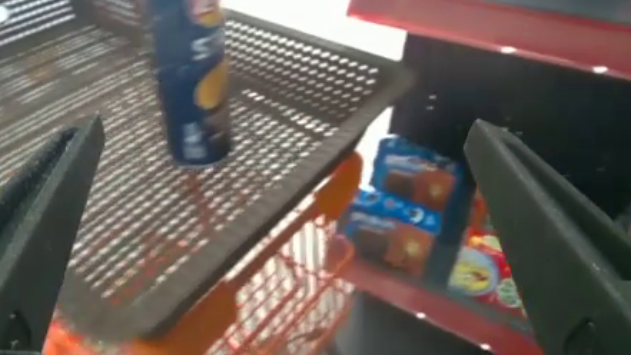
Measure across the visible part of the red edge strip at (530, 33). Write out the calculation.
Real size ≈ 3.9 cm
Opposite edges: (525, 56), (535, 11)
Size in pixels = sqrt((535 - 525)^2 + (56 - 11)^2) = 46 px
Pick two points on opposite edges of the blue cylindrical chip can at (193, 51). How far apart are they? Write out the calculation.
Real size ≈ 5.7 cm
Opposite edges: (153, 56), (223, 48)
Size in pixels = sqrt((223 - 153)^2 + (56 - 48)^2) = 70 px
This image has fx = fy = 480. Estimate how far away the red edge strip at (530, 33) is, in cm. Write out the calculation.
Distance from the camera = focal length * real size / size in pixels = 480 * 3.9 / 46 = 40.7 cm
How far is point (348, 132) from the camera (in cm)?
39.3
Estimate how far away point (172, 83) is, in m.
0.40
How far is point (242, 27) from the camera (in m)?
0.54
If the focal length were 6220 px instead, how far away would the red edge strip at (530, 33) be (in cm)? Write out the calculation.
Distance from the camera = focal length * real size / size in pixels = 6220 * 3.9 / 46 = 527.3 cm
